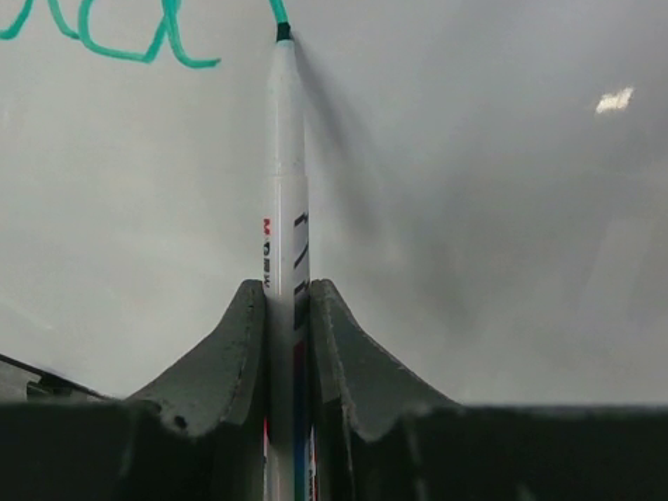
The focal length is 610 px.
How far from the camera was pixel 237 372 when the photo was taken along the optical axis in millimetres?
89

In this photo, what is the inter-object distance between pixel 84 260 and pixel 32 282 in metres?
0.042

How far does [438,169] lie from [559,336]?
0.221 feet

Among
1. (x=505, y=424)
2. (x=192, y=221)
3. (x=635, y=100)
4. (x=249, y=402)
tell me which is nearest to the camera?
(x=505, y=424)

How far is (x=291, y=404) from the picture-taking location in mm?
121

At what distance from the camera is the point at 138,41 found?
0.143 m

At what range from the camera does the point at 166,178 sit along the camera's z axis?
176 millimetres

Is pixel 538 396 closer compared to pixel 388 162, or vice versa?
pixel 388 162

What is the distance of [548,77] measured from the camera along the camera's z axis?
12.4cm

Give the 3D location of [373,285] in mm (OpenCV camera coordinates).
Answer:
(12, 10, 186)

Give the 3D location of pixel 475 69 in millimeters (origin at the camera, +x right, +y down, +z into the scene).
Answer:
(29, -38, 127)

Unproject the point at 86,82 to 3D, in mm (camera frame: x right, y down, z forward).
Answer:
(-67, -45, 157)

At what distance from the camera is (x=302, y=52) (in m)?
0.134

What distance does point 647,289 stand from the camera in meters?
0.159

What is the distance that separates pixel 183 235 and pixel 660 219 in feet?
0.437

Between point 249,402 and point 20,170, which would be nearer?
point 249,402

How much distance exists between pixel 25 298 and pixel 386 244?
17.3 cm

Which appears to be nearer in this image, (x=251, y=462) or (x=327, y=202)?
(x=251, y=462)

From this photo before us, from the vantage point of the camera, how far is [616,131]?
12.9cm

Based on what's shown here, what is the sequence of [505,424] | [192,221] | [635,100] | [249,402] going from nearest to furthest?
[505,424] < [249,402] < [635,100] < [192,221]

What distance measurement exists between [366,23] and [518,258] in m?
0.074

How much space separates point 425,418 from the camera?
3.7 cm

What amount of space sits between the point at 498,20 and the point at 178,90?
7.9 centimetres
